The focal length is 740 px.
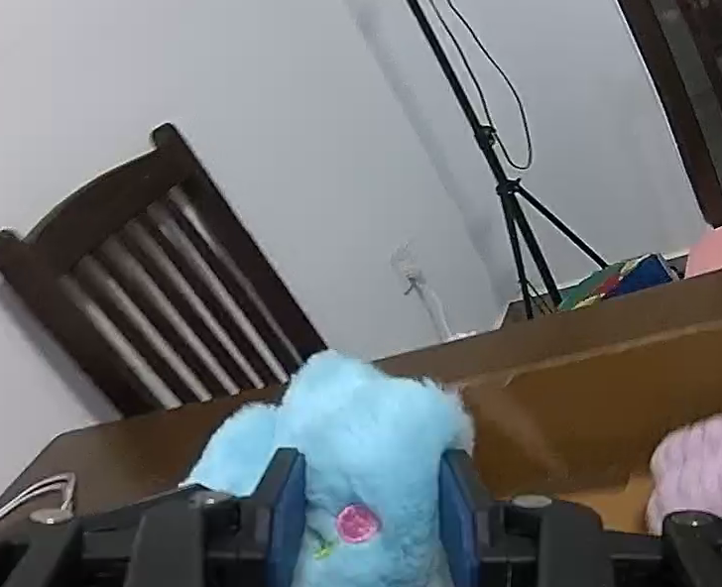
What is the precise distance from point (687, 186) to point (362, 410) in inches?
68.66

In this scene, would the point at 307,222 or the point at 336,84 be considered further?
the point at 336,84

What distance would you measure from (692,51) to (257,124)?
2.536 feet

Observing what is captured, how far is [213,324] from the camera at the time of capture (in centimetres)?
102.0

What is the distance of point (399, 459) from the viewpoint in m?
0.14

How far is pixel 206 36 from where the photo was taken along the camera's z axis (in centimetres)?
125.7

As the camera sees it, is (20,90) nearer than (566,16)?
Yes

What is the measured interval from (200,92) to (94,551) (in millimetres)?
1205

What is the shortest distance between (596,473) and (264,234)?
994mm

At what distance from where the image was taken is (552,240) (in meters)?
1.79

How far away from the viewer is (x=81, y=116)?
38.49 inches

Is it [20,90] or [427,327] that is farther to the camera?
[427,327]

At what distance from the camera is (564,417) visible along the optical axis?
31.4cm

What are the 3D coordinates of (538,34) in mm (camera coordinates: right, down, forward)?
(410, -604, 1612)

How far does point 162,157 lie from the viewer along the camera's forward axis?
1040 mm

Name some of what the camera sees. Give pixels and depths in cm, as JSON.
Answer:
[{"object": "blue plush toy", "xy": [348, 473], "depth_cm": 14.0}, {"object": "open cardboard box", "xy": [666, 374], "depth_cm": 28.4}]

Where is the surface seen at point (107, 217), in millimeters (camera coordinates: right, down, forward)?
(-327, -98, 913)

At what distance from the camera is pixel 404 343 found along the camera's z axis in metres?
1.55
